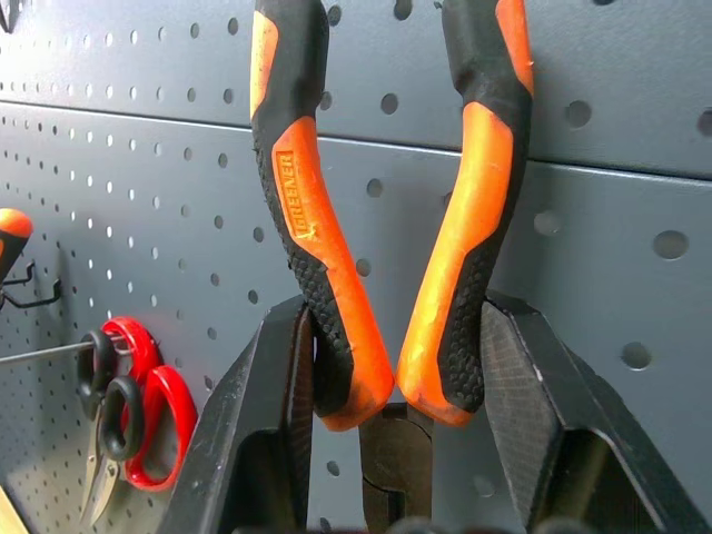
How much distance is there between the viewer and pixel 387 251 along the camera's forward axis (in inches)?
5.10

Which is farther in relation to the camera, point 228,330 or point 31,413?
point 31,413

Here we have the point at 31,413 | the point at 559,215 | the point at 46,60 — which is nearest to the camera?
the point at 559,215

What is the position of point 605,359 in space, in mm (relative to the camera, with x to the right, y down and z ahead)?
(59, 22, 100)

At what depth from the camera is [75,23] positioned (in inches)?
8.96

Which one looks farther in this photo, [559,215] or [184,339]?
[184,339]

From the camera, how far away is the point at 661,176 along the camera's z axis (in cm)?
9.0

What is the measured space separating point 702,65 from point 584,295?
0.166 ft

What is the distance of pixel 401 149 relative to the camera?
12.3 centimetres

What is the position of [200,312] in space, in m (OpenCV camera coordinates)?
(-0.064, 0.020, 0.187)

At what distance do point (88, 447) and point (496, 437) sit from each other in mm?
296

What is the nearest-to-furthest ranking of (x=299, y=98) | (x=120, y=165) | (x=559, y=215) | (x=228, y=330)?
1. (x=299, y=98)
2. (x=559, y=215)
3. (x=228, y=330)
4. (x=120, y=165)

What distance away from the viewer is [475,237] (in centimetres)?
7.7

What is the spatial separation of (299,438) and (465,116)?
0.062m

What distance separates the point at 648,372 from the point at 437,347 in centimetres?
5.2

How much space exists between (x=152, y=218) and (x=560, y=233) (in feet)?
0.566

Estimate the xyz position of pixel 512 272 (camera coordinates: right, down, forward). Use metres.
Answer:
(0.041, 0.001, 0.110)

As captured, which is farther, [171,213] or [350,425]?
[171,213]

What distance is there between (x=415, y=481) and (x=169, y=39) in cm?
18.7

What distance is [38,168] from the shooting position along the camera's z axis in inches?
10.92

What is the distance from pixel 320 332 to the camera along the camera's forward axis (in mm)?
83

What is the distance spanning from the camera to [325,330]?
0.082 m

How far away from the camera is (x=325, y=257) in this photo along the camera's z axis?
0.263 ft
